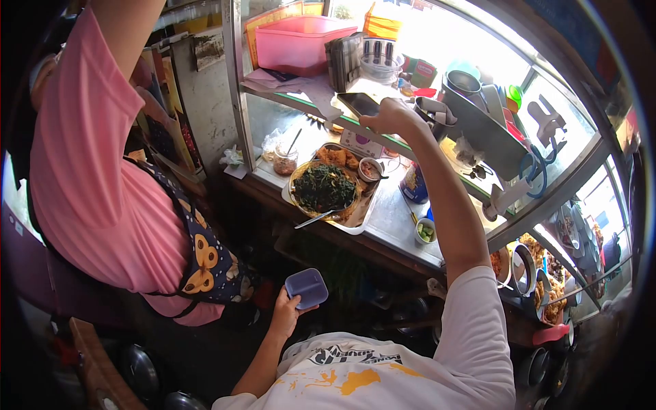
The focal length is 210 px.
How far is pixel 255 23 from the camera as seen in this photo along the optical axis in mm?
356

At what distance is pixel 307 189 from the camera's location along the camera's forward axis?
2.016ft

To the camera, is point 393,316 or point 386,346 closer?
point 386,346

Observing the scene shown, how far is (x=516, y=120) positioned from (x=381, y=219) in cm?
57.4

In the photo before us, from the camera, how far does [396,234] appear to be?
67.1 cm

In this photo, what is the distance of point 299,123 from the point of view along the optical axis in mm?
890

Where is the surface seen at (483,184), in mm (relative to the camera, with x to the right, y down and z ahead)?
(351, -33, 372)

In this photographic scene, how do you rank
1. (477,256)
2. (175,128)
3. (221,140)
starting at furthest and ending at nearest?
(221,140) > (175,128) > (477,256)

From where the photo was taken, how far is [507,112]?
39.5 cm

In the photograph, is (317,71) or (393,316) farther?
(393,316)

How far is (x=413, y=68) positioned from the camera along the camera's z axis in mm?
528

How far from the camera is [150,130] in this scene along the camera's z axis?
59.7cm

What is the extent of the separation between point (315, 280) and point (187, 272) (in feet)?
0.948

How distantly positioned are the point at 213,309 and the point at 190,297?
11.6 cm

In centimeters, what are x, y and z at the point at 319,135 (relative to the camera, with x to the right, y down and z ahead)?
(-2.7, -27.4, 86.7)

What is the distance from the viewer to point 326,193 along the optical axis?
632 mm

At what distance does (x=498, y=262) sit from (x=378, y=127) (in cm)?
72.1

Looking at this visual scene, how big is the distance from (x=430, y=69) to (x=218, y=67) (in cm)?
67.1

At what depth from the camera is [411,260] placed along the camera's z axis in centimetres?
64.2

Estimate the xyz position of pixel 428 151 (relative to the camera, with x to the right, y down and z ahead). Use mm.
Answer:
(138, -66, 257)

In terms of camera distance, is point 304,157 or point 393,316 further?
point 393,316

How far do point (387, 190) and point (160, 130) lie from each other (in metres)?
0.876

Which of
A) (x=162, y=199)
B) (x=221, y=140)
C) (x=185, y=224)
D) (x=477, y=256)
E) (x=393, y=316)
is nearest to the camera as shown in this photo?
(x=477, y=256)
